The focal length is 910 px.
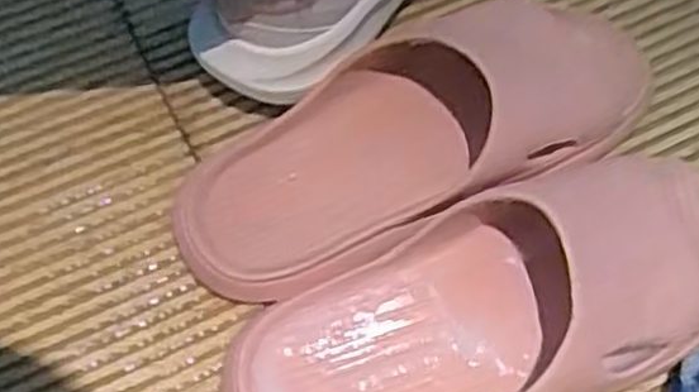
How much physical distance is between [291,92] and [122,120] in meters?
0.093

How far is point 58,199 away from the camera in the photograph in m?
0.461

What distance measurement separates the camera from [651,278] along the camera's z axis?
422 millimetres

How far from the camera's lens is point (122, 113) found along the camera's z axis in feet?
1.588

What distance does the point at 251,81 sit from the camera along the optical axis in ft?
1.524

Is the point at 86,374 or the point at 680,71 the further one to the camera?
the point at 680,71

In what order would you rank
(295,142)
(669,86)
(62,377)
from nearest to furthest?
(62,377), (295,142), (669,86)

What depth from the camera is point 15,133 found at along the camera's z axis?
1.560 feet

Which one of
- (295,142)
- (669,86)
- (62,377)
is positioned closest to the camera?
(62,377)

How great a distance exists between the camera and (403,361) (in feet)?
1.382

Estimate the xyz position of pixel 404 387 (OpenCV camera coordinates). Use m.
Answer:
(0.025, 0.088, 0.417)

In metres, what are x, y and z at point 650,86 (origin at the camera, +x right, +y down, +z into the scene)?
(0.168, -0.061, 0.510)

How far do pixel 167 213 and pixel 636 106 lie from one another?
0.828 feet

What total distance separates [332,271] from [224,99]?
0.123 m

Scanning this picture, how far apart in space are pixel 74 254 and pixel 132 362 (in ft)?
0.207

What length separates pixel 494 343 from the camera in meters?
0.429

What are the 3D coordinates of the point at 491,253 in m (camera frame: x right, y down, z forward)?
(0.070, 0.028, 0.444)

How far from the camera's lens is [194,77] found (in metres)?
0.496

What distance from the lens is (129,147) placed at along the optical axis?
47.7cm

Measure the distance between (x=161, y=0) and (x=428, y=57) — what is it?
153mm

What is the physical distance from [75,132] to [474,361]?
23.8 cm

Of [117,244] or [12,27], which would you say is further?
[12,27]

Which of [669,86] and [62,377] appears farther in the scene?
[669,86]
